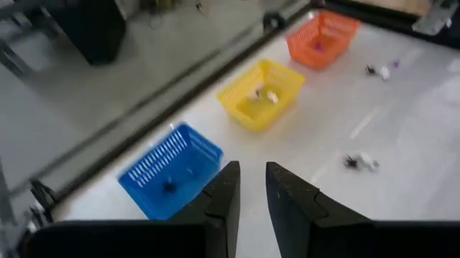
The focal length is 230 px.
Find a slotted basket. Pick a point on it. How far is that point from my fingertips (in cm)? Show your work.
Where the fingertips would meet: at (253, 171), depth ~ 11.0 cm
Slotted basket: at (167, 178), depth ~ 43.9 cm
Ahead = object depth - fingertip depth = 43.9 - 11.0 = 32.9 cm
Right of the fingertips ~ -13.3 cm
Down from the fingertips ~ 7.0 cm
Distance = sqrt(ahead**2 + right**2 + down**2) = sqrt(32.9**2 + (-13.3)**2 + 7.0**2) = 36.2 cm
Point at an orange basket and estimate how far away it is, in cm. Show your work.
Position in the image: (320, 40)
Opposite edges: (295, 60), (349, 18)
Apparent span = sqrt((349 - 295)**2 + (60 - 18)**2) = 68 px
Physical span ~ 16.5 cm
Distance from the camera = focal length * physical span / apparent span = 230 * 16.5 / 68 = 55.8 cm
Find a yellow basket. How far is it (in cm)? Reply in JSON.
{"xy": [269, 77], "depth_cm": 53.7}
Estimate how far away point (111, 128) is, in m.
1.74
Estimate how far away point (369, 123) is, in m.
0.45
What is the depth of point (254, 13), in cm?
244.0
